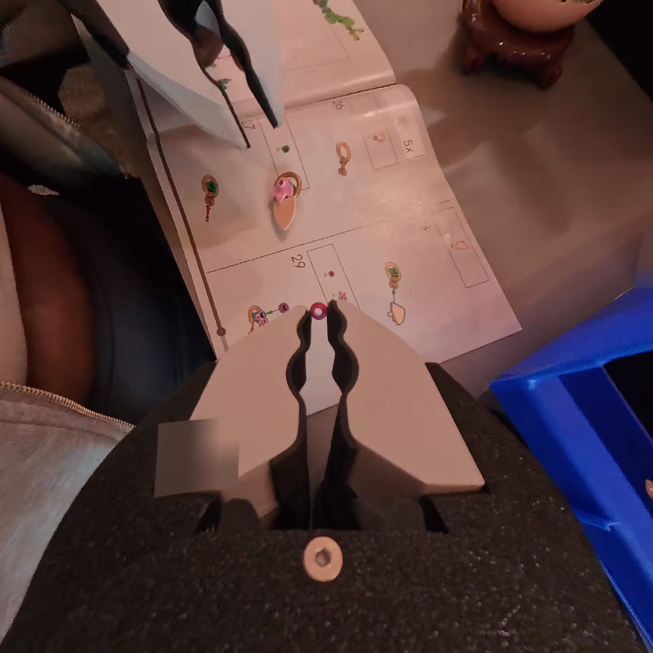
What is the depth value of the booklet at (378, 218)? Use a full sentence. Measured from the camera, the booklet at (378, 218) is 21.1 cm away.
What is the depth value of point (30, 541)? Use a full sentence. Measured from the camera, point (30, 541) is 13.9 cm away.
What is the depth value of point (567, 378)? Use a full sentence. Measured from the camera, point (567, 378) is 19.0 cm away.
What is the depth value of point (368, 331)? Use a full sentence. Measured from the camera, point (368, 331) is 10.8 cm away.
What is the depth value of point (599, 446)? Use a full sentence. Measured from the camera, point (599, 446) is 12.7 cm away.
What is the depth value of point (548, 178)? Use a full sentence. Measured from the camera, point (548, 178) is 23.1 cm away.
